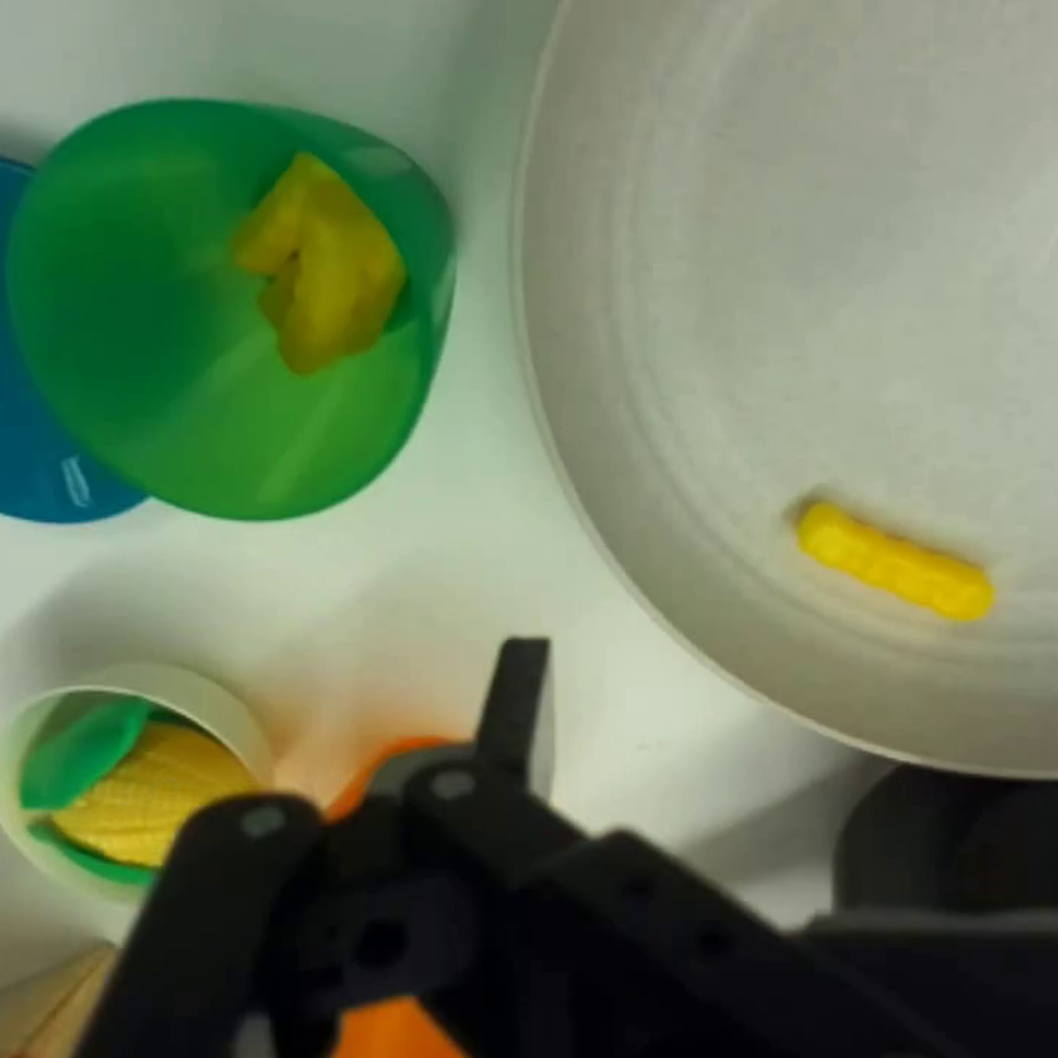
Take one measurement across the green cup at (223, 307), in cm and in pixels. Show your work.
Physical size ≈ 7.7 cm
Opposite edges: (9, 272), (440, 344)
Apparent size = √((440 − 9)² + (344 − 272)²) = 437 px
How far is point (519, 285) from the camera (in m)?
0.229
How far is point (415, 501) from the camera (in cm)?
29.4
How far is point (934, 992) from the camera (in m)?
0.088
